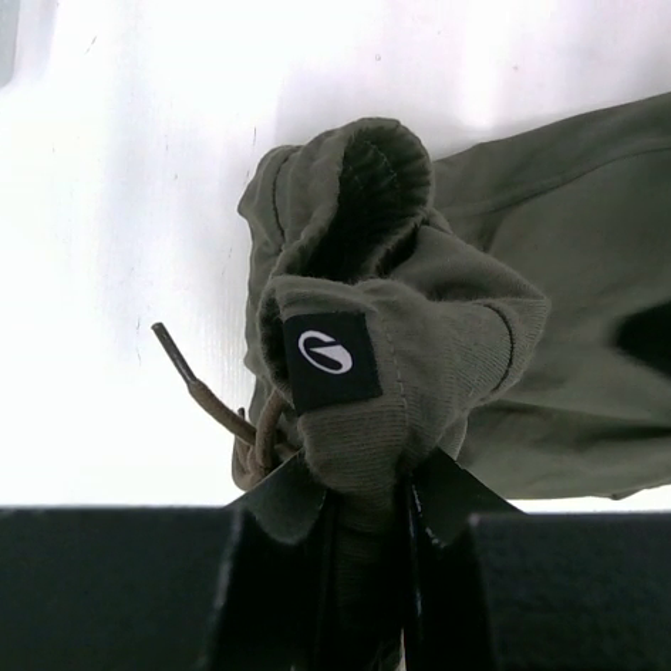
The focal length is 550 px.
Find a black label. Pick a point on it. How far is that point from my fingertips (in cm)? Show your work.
Where the fingertips would meet: at (368, 408), depth: about 14.9 cm
Black label: at (333, 368), depth: about 9.6 cm
Forward = object depth - fingertip depth = 9.6 - 14.9 = -5.3 cm
Right of the fingertips: about -0.6 cm
Down from the fingertips: about -1.3 cm
Total distance = sqrt(forward^2 + right^2 + down^2) = sqrt((-5.3)^2 + (-0.6)^2 + (-1.3)^2) = 5.5 cm
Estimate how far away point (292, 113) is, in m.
0.345
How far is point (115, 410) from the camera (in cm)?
36.9
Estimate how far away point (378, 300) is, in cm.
10.9
